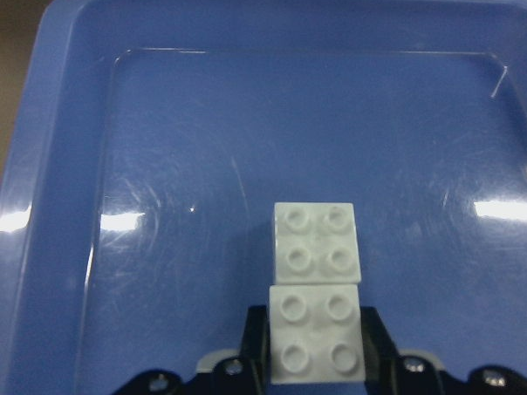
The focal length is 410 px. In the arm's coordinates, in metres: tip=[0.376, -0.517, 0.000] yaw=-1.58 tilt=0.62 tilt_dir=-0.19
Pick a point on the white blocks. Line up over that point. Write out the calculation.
White blocks: at (314, 311)
Spot straight below the gripper: (310, 331)
Gap right in the picture ≈ -0.002 m
Gap up in the picture ≈ 0.003 m
Picture right, in the arm's axes = (cos(yaw), sin(yaw)) = (cos(-1.58), sin(-1.58)) = (-0.009, -1.000)
Picture up, in the arm's axes = (-sin(yaw), cos(yaw)) = (1.000, -0.009)
Move = gap right × picture right + gap up × picture up = -0.002 × (-0.009, -1.000) + 0.003 × (1.000, -0.009) = (0.003, 0.002) m
Target = tip + move = (0.376, -0.517) + (0.003, 0.002) = (0.379, -0.515) m
Length of the move = √(0.003² + 0.002²) = 0.004 m
Lined up to begin with (within 0.02 m)? 0.004 < 0.02, so yes
